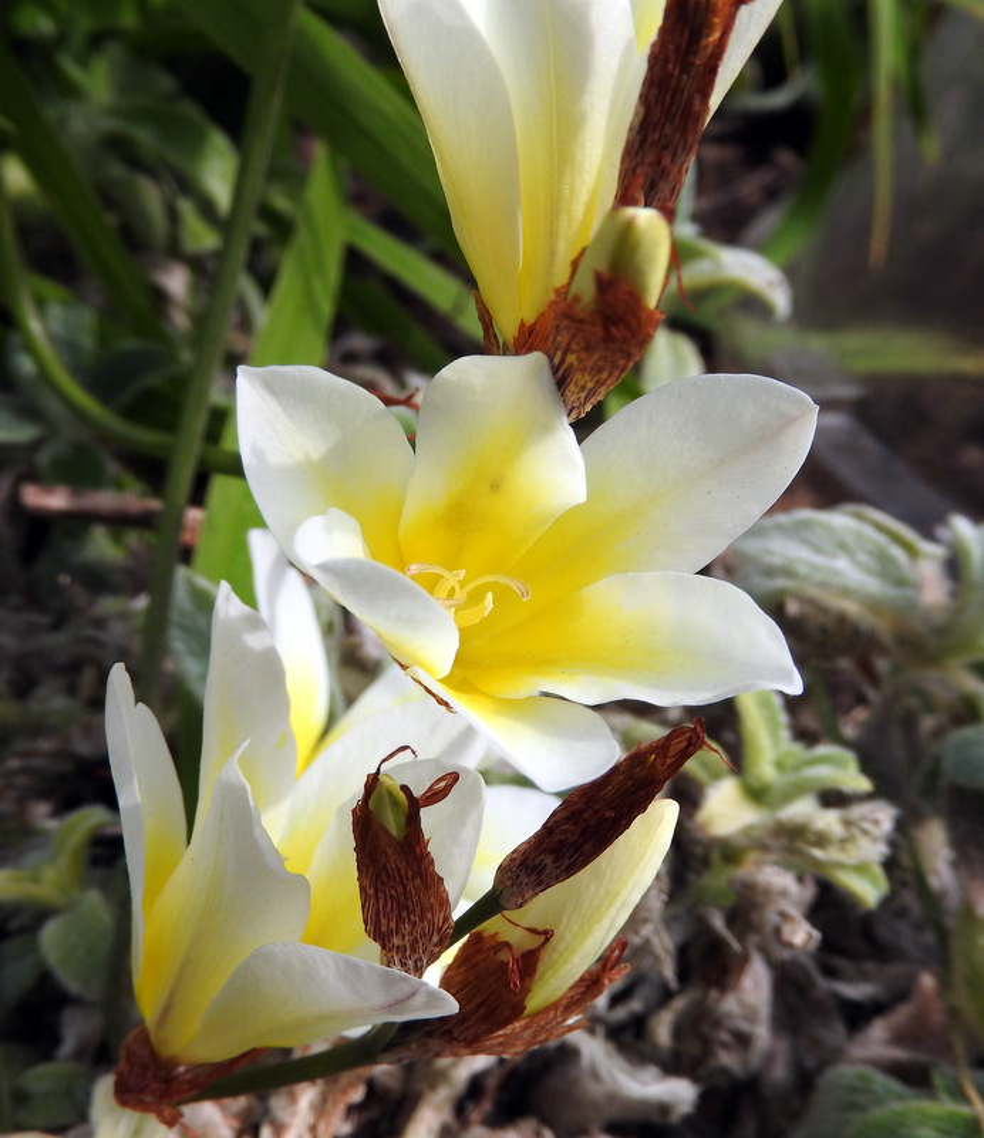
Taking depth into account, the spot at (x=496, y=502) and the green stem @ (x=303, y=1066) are 47 mm apart.
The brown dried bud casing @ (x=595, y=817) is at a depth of 116 mm.
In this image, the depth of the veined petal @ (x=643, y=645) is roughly 120 mm.
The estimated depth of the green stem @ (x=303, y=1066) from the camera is 130 mm.
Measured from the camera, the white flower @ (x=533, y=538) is 127 mm away.
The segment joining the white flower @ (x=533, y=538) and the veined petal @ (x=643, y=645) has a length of 13 mm.
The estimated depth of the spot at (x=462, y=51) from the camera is 119 mm.
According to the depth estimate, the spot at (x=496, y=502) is 125 mm from the camera.
